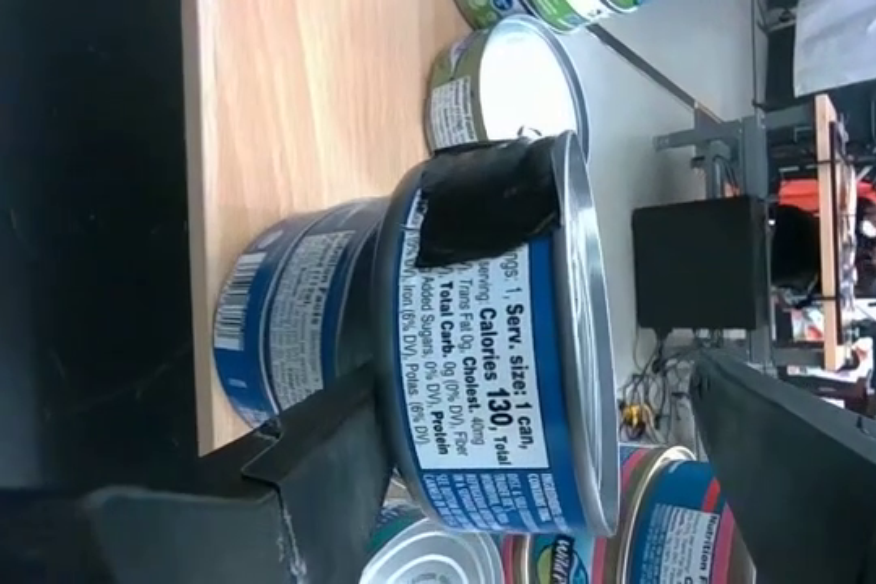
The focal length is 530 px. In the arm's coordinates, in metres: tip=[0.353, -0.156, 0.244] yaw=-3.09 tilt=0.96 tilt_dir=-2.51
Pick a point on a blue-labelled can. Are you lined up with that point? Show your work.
Blue-labelled can: at (487, 351)
Spot straight below the gripper: (159, 355)
Error right in the image ≈ -0.027 m, after correcting for the viewing angle (in raw pixels, the point is right of the landing spot)
Error up in the image ≈ 0.005 m
Image right, in the arm's axes = (cos(yaw), sin(yaw)) = (cos(-3.09), sin(-3.09)) = (-0.999, -0.052)
Image up, in the arm's axes = (-sin(yaw), cos(yaw)) = (0.052, -0.999)
Move = error right · image right + error up · image up = -0.027 · (-0.999, -0.052) + 0.005 · (0.052, -0.999) = (0.027, -0.004) m
Goal = tip + move = (0.353, -0.156) + (0.027, -0.004) = (0.380, -0.160) m
Distance to move = √(0.027² + (-0.004)²) = 0.027 m
Lined up (within 0.02 m)? 0.027 ≥ 0.02, so no
